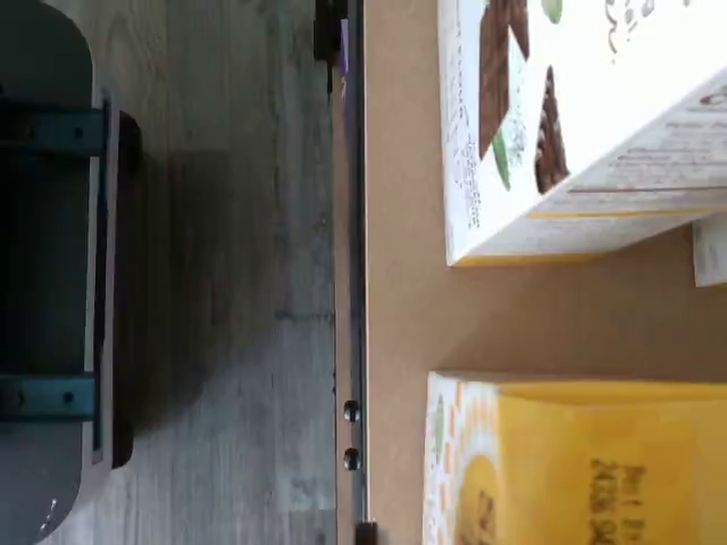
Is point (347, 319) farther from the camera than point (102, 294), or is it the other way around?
Point (347, 319)
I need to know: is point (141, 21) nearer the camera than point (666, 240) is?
No
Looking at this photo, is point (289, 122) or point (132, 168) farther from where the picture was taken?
Point (289, 122)
